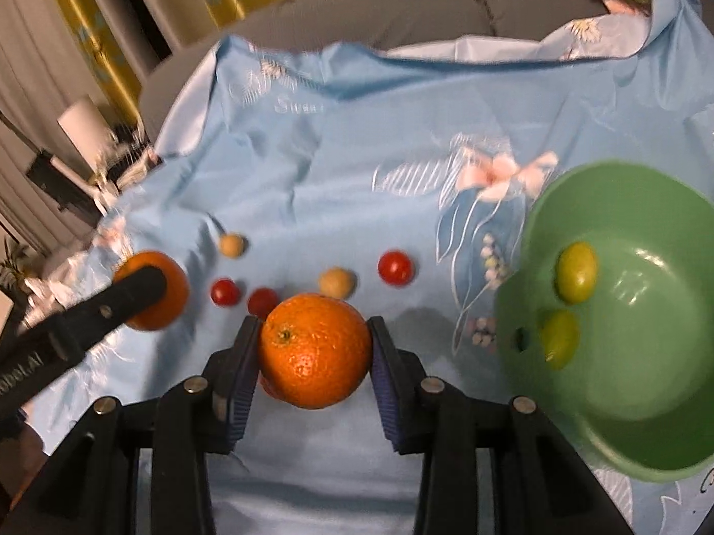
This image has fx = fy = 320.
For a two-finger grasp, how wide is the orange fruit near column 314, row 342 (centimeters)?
About 3.8 centimeters, judging by the image.
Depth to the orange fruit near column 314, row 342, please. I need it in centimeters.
Roughly 9.5 centimeters.
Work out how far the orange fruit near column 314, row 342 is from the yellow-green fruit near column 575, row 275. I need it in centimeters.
~18.3 centimeters
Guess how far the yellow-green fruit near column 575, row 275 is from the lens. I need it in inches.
Depth: 6.1 inches.
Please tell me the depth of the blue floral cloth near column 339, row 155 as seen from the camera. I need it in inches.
I'd say 14.8 inches.
